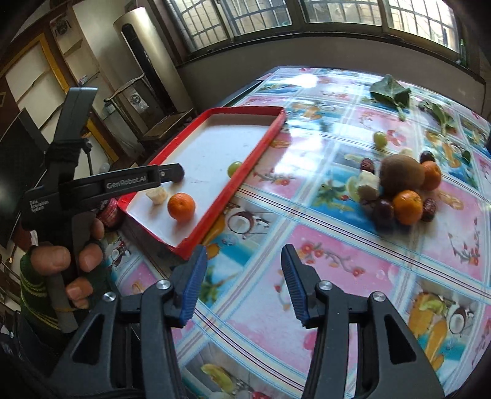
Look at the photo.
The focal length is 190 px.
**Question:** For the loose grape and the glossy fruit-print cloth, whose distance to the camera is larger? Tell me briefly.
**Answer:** Farther: the loose grape

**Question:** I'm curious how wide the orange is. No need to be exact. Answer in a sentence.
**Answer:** My estimate is 35mm.

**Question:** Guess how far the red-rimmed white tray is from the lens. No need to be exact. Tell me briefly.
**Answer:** Approximately 245mm.

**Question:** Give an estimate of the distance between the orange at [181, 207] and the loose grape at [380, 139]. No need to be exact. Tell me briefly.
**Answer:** ~286mm

